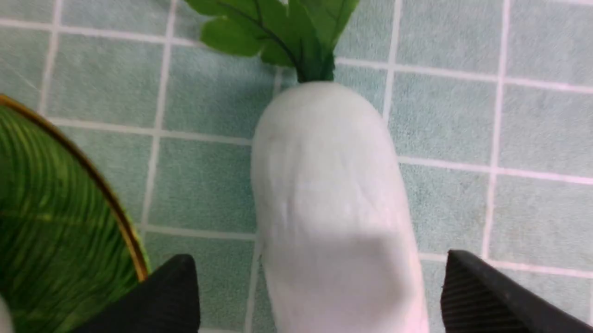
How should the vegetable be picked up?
Grip it gently around the sides of its body, not by the leaves.
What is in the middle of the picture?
a pale pinkish root vegetable
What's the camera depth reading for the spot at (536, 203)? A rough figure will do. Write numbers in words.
Nineteen centimetres.
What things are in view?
root vegetable with leaves, green dish, gripper fingers, tiled surface
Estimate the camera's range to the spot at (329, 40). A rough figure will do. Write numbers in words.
Nineteen centimetres.
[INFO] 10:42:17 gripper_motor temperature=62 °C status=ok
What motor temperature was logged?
The logged gripper motor temperature was 62 °C.
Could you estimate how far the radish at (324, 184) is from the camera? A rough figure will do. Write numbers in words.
Fourteen centimetres.
